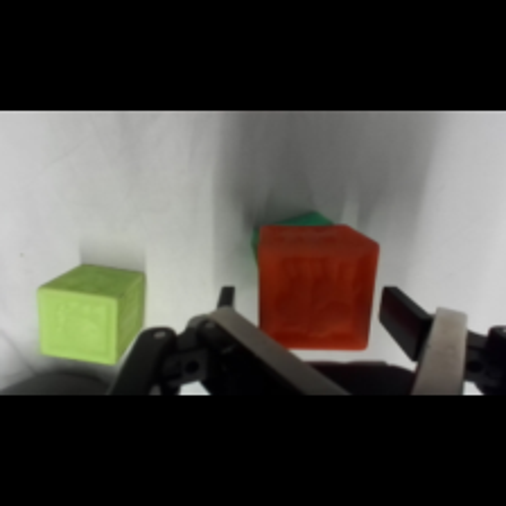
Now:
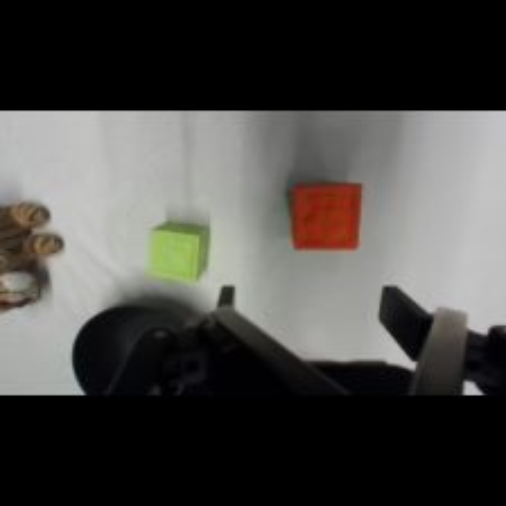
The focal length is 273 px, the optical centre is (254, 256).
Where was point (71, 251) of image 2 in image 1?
out of view
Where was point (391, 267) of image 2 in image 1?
hidden
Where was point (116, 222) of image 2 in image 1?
[4, 262]
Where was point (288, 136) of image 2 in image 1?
[259, 149]
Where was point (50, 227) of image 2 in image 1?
out of view
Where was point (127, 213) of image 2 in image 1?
[20, 250]
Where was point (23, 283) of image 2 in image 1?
out of view
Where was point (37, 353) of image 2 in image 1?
out of view
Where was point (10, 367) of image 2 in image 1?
out of view
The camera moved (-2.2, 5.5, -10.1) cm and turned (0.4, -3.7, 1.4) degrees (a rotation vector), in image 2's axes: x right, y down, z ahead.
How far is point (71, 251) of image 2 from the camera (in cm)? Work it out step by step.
In image 1: out of view, so can't triangulate
Depth ~ 36.4 cm
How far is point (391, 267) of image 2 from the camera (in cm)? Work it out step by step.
In image 1: hidden, so can't triangulate
Depth ~ 34.2 cm
